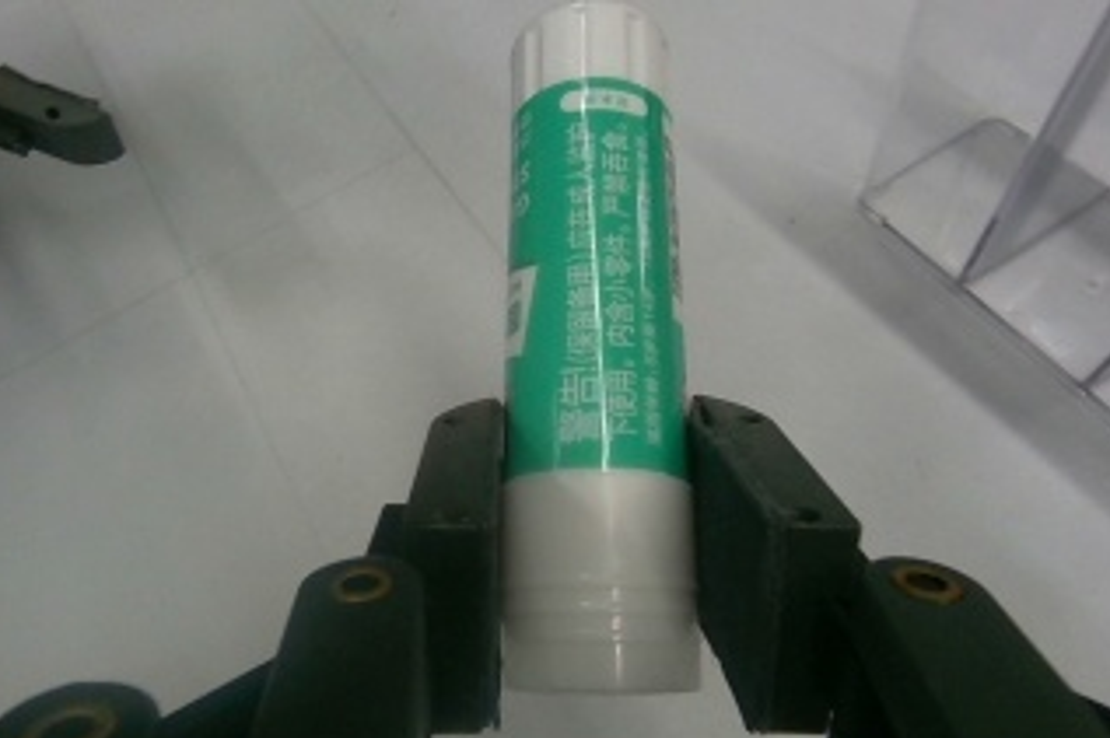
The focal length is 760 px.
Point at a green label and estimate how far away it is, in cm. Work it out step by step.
Position in the image: (593, 250)
Endpoints: (597, 78), (597, 466)
Size in the image = 466 - 78 = 388 px
Actual size ~ 4.8 cm
Depth = focal length * actual size / size in the image = 760 * 4.8 / 388 = 9.4 cm
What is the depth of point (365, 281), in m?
0.25
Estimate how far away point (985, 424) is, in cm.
19.6
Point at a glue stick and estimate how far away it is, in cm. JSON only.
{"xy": [597, 508], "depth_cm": 8.4}
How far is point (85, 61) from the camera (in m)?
0.33
